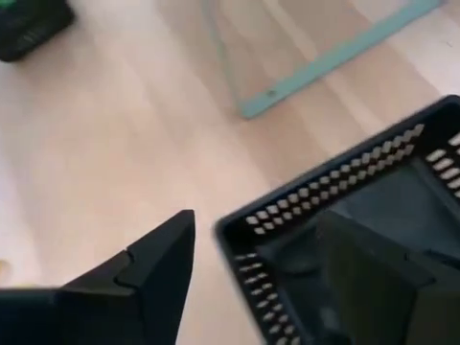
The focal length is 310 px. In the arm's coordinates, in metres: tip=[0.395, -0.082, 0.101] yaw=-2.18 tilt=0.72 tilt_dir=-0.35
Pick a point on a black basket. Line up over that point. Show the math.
Black basket: pixel (3, 32)
Spot straight below the gripper: (282, 250)
Error right in the picture ≈ -0.240 m
Error up in the picture ≈ 0.194 m
Picture right, in the arm's axes = (cos(yaw), sin(yaw)) = (cos(-2.18), sin(-2.18)) = (-0.572, -0.820)
Picture up, in the arm's axes = (-sin(yaw), cos(yaw)) = (0.820, -0.572)
Move = error right × picture right + error up × picture up = -0.240 × (-0.572, -0.820) + 0.194 × (0.820, -0.572) = (0.296, 0.086) m
Goal = tip + move = (0.395, -0.082) + (0.296, 0.086) = (0.691, 0.004) m
Length of the move = √(0.296² + 0.086²) = 0.308 m
Lined up already (within 0.02 m)? 0.308 ≥ 0.02, so no
